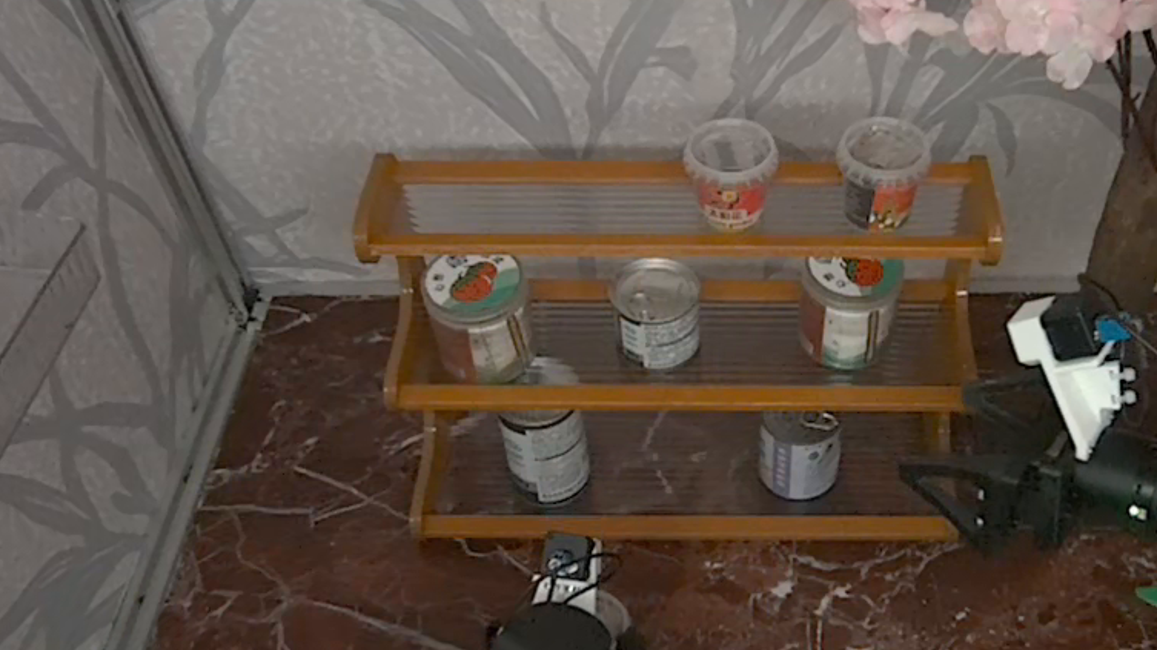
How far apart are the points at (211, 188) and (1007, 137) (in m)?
0.807
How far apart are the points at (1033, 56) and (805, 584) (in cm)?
53.6
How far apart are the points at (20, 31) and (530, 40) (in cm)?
41.1
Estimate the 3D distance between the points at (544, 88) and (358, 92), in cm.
17.7
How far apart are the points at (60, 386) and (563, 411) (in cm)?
43.2
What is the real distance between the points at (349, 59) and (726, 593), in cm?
60.4
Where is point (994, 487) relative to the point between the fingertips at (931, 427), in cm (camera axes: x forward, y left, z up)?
-9.6, -1.8, -3.0
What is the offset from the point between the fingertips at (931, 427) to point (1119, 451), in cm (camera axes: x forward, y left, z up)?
-7.8, -9.5, -1.0
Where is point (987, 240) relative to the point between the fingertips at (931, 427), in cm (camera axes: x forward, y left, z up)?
11.3, -6.2, 13.6
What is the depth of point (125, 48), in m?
1.004
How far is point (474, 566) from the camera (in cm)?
102.0
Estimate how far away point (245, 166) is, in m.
1.142
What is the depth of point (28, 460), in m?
0.924
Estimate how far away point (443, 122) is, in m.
1.112
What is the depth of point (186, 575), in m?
1.012
